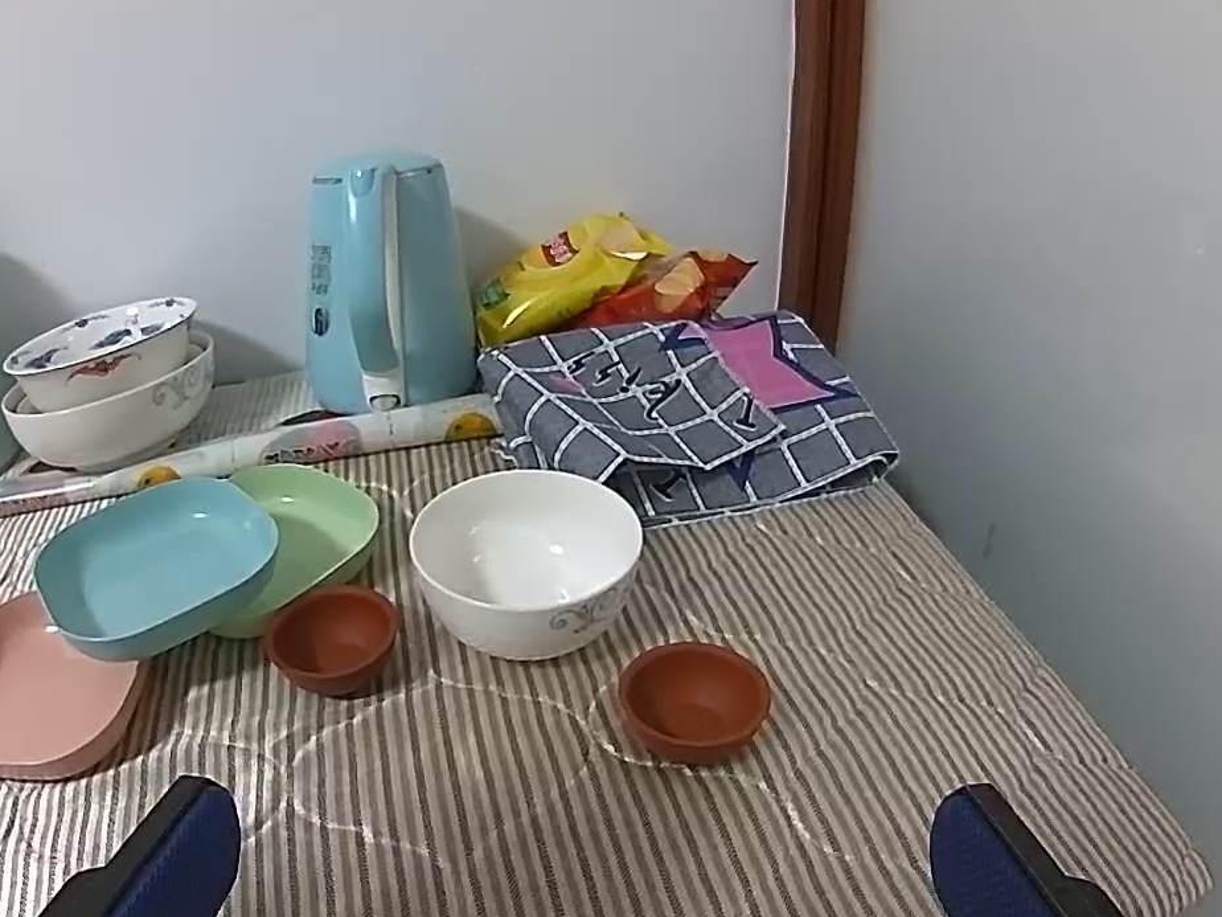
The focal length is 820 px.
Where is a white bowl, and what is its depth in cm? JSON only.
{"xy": [521, 561], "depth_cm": 47.0}
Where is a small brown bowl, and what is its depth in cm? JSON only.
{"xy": [691, 699], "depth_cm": 40.2}
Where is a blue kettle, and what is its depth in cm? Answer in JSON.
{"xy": [389, 322], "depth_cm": 58.2}
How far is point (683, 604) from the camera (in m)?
0.475
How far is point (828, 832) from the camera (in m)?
0.347
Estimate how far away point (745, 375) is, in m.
0.598
